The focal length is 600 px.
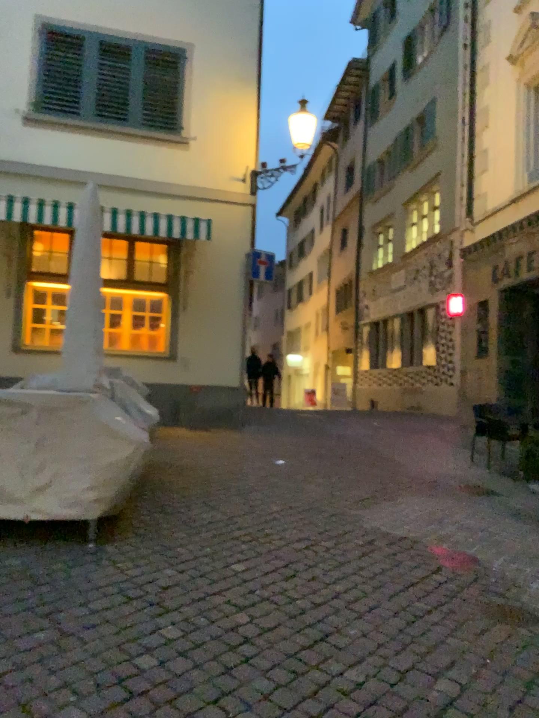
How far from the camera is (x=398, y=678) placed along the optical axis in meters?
2.55

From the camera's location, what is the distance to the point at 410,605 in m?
3.28

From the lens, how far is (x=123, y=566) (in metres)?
3.49

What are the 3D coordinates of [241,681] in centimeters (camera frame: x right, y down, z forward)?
(-11, 133, 242)

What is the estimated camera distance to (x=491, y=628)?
3098 mm

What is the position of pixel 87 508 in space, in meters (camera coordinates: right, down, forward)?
(-1.14, 0.99, 3.80)

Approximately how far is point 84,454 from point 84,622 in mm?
1244

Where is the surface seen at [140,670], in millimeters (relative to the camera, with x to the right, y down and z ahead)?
(-518, 1293, 2439)

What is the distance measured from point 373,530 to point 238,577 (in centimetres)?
151

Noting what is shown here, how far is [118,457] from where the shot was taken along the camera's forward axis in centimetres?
386

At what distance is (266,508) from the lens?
4984mm

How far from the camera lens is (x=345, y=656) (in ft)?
8.81

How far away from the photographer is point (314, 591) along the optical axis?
11.0ft

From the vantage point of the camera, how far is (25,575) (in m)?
3.24
